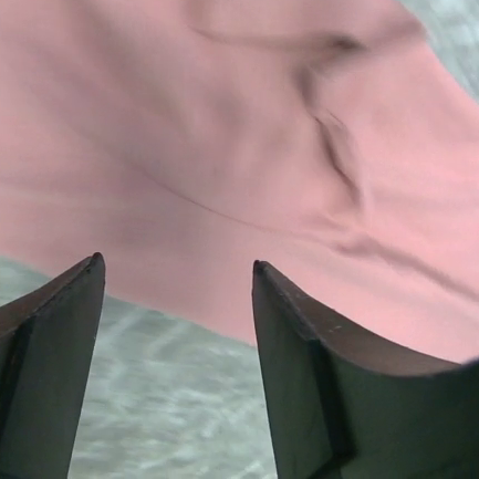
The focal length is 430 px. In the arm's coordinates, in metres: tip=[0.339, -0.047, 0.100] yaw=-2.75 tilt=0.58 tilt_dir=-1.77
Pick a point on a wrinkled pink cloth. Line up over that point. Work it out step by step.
Wrinkled pink cloth: at (191, 114)
Where the gripper would land: (128, 190)
Offset right in the picture ≈ 0.034 m
Offset up in the picture ≈ 0.037 m
Picture right, in the arm's axes = (cos(yaw), sin(yaw)) = (cos(-2.75), sin(-2.75)) = (-0.924, -0.382)
Picture up, in the arm's axes = (-sin(yaw), cos(yaw)) = (0.382, -0.924)
Move = offset right × picture right + offset up × picture up = 0.034 × (-0.924, -0.382) + 0.037 × (0.382, -0.924) = (-0.017, -0.047) m
Target = tip + move = (0.339, -0.047) + (-0.017, -0.047) = (0.322, -0.094) m
Distance to move = √((-0.017)² + (-0.047)²) = 0.050 m
Lined up before the move (within 0.02 m)? 0.050 ≥ 0.02, so no
